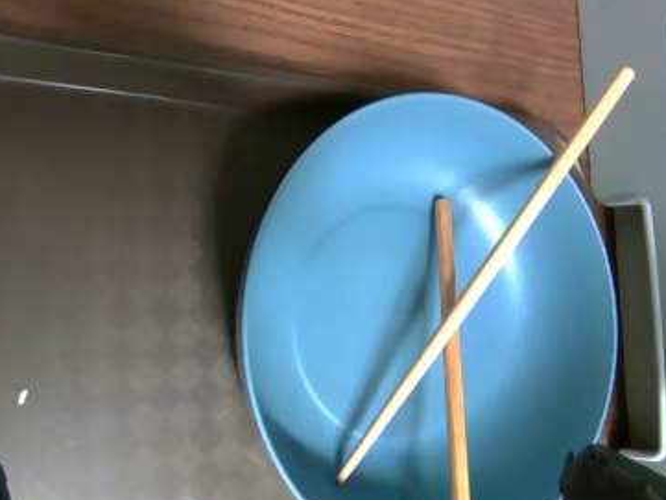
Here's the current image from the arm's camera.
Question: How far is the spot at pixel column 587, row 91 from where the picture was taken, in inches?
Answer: 15 in

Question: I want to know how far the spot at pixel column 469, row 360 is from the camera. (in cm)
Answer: 32 cm

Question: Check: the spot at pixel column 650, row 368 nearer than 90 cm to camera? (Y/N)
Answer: Y

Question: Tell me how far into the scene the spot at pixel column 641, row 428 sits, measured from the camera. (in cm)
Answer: 37 cm

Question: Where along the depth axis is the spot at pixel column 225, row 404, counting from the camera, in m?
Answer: 0.26 m

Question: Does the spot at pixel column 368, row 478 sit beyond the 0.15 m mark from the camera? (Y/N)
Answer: Y

